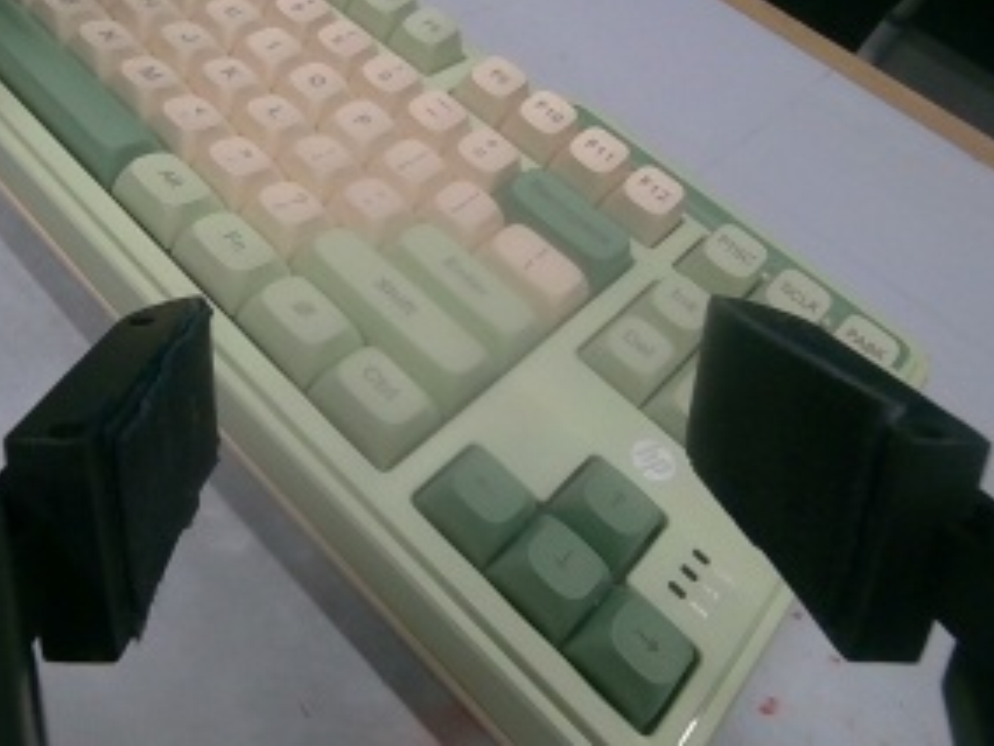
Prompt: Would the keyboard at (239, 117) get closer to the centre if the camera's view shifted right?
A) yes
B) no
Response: B

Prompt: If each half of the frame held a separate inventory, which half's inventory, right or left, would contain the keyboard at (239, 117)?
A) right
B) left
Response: B

